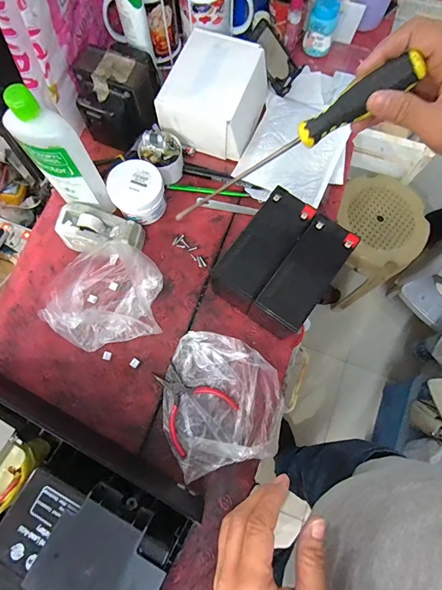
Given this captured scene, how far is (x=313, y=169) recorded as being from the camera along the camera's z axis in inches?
21.40

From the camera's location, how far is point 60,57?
0.468 meters

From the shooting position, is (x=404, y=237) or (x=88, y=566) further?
(x=404, y=237)

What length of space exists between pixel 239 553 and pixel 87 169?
0.441 meters

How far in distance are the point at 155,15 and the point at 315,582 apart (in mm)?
716

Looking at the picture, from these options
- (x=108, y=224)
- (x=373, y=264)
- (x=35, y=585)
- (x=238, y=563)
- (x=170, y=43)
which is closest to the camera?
(x=238, y=563)

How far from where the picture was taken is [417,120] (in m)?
0.271

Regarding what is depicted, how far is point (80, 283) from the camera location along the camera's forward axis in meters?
0.497

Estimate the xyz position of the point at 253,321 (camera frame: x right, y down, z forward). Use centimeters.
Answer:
(4.7, 3.8, 50.0)

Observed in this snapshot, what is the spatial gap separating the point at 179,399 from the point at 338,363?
3.358ft

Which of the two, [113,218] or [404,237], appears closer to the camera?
[113,218]

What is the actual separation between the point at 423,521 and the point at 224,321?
0.310 meters

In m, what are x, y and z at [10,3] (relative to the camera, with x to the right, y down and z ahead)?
(-0.230, -0.318, 0.376)

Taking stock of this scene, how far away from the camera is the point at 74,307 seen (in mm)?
493

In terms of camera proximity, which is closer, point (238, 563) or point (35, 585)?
point (238, 563)

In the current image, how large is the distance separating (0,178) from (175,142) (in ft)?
1.617

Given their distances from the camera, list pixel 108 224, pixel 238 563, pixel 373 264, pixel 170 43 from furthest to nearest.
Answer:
pixel 373 264
pixel 170 43
pixel 108 224
pixel 238 563

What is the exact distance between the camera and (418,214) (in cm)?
105.1

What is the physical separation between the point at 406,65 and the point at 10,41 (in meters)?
0.434

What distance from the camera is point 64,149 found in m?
0.396

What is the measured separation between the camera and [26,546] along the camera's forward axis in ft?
1.006

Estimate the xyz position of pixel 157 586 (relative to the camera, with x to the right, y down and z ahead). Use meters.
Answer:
(-0.055, 0.252, 0.297)

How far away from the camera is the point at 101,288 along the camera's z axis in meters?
0.507
